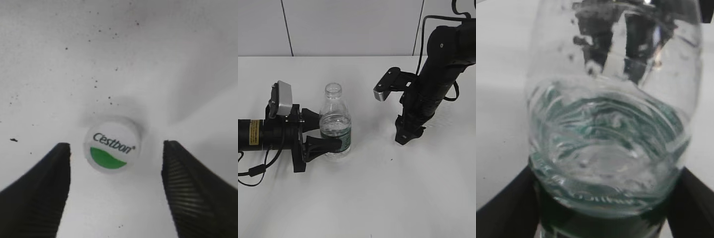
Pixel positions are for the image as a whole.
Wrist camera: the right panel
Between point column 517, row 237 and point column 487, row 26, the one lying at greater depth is point column 487, row 26.
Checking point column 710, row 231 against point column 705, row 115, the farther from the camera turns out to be point column 705, row 115.
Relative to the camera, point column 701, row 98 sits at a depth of 32.1 centimeters.
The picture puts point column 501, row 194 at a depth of 9.4 centimeters.
